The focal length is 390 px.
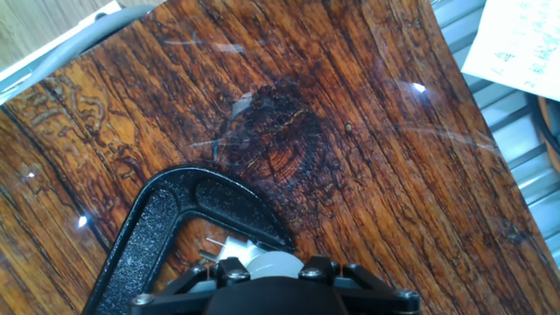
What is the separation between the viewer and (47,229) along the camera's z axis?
13.44 inches

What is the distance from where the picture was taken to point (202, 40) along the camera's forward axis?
32.1 cm

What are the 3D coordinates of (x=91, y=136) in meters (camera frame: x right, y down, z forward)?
(-0.159, -0.015, 0.330)

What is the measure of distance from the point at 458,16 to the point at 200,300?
0.32 m

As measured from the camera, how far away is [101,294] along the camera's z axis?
34.4 centimetres

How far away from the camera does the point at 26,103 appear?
1.026 ft

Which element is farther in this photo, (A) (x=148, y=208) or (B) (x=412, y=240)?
(B) (x=412, y=240)

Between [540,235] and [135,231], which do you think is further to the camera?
[540,235]

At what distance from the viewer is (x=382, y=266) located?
368 millimetres

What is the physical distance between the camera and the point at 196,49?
0.32 metres

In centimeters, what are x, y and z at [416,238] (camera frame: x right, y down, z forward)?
(12.4, 7.8, 36.5)

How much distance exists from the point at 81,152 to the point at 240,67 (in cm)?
15.0

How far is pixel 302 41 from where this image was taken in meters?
0.33

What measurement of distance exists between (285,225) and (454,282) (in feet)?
0.56

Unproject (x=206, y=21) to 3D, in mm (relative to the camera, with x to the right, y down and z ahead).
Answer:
(-60, -105, 315)

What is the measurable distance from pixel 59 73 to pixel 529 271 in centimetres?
45.2

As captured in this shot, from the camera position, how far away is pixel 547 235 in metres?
0.38

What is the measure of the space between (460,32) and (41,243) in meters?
0.40

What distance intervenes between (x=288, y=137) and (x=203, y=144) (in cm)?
7.3

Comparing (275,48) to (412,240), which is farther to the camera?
(412,240)

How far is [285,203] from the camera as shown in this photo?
0.35 meters
